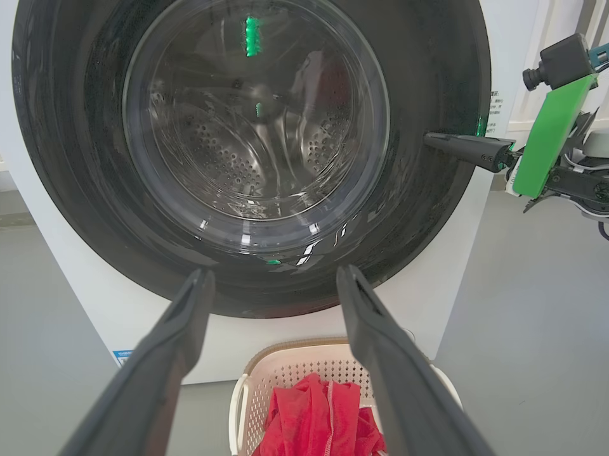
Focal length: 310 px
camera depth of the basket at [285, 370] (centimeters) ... 50.0
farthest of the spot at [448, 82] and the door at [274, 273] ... door at [274, 273]
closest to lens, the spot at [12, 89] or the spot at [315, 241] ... spot at [12, 89]
